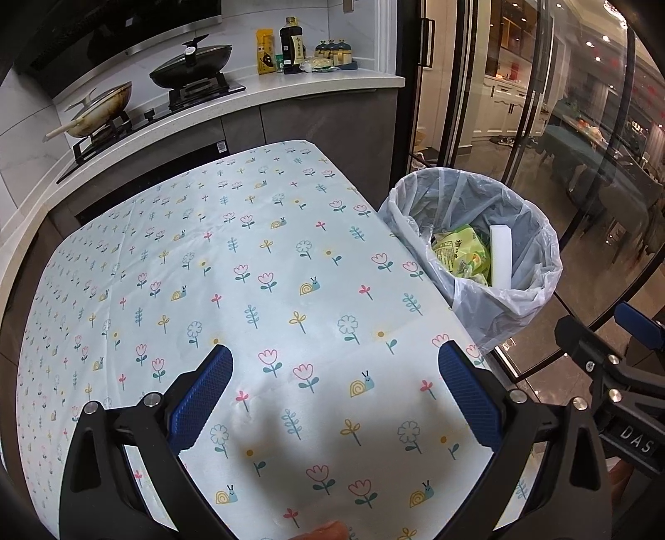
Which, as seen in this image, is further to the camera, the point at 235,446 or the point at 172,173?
the point at 172,173

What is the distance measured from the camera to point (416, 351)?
18.5 centimetres

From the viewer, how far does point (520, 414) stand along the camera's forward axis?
0.176ft

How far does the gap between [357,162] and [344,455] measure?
968 mm

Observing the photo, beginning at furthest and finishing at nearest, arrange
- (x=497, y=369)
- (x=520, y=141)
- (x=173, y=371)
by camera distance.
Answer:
(x=497, y=369) → (x=520, y=141) → (x=173, y=371)

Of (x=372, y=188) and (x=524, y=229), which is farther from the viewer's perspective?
(x=372, y=188)

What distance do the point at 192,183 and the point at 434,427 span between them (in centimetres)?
46.4

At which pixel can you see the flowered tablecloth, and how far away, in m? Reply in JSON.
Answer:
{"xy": [207, 270], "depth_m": 0.248}

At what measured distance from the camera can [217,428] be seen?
15.1cm

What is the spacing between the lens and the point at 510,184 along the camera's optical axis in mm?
605

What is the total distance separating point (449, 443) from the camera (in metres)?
0.138

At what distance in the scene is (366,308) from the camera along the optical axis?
21.3 cm

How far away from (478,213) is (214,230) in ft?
1.333

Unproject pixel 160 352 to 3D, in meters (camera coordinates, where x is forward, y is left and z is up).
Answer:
(0.189, 0.160, -0.077)

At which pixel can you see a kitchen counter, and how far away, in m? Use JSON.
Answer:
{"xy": [270, 91], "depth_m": 0.587}

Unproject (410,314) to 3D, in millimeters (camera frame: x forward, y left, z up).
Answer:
(206, -64, -37)

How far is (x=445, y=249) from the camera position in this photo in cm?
37.5

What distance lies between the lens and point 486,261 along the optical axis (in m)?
0.324

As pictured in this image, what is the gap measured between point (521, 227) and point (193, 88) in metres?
1.073
